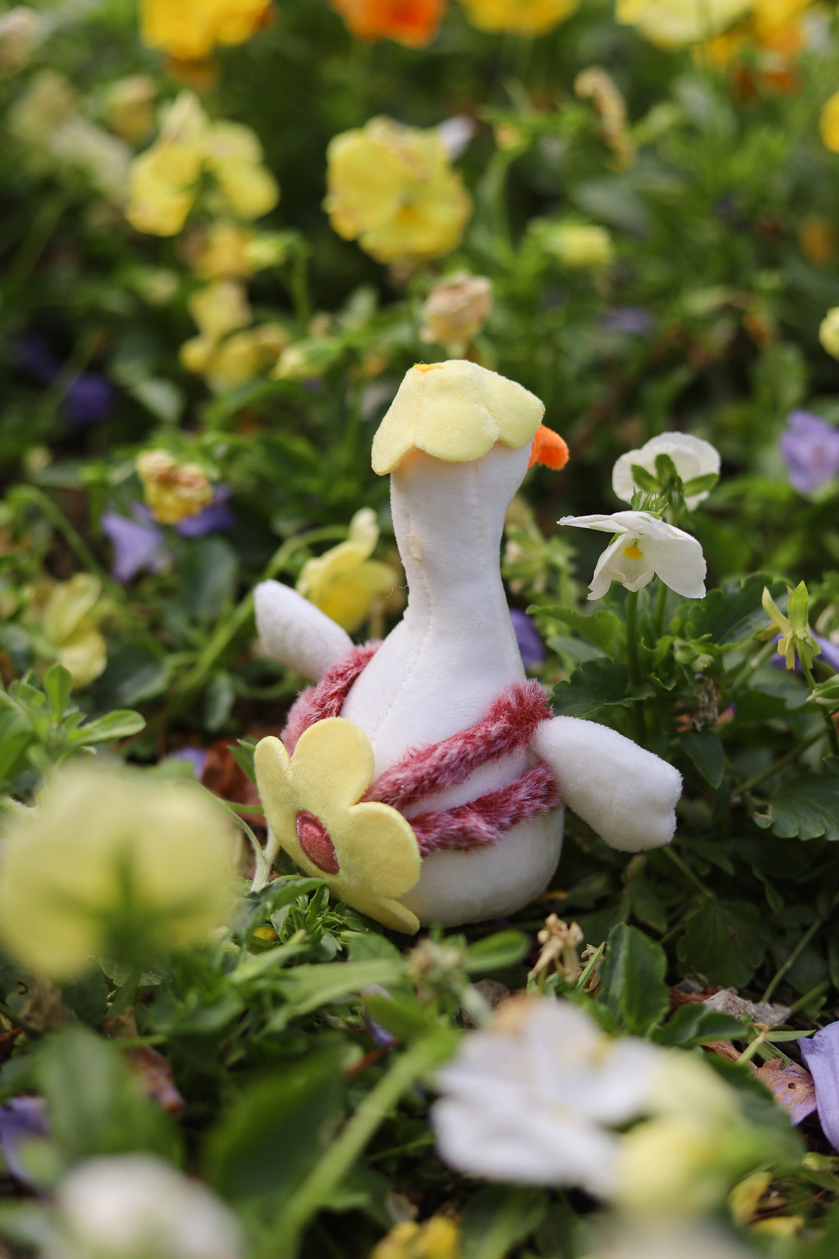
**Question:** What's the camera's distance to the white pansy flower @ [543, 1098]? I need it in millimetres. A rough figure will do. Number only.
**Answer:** 312

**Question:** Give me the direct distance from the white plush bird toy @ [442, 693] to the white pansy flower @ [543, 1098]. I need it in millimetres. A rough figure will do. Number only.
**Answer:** 134

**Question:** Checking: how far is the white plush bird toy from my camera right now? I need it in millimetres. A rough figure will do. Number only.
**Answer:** 420

